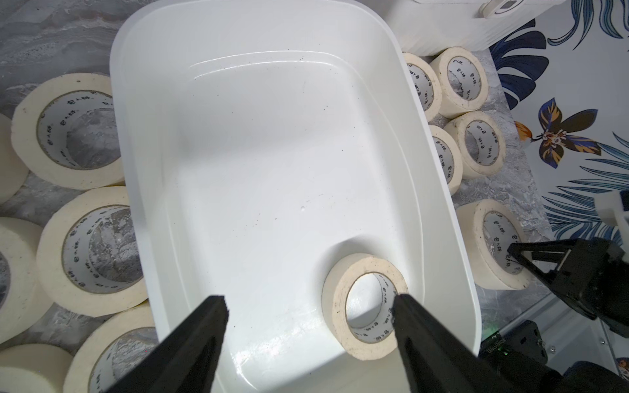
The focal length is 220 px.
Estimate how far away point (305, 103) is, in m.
0.34
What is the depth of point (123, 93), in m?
0.19
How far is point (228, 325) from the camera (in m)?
0.27
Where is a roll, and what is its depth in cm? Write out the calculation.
Location: (70, 94)
Edges: (56, 77), (72, 188)
Apparent size = √((72 - 56)² + (188 - 77)²) = 112 px
True size ≈ 10.9 cm
Distance from the camera = focal length · true size / apparent size = 220 · 10.9 / 112 = 21.4 cm
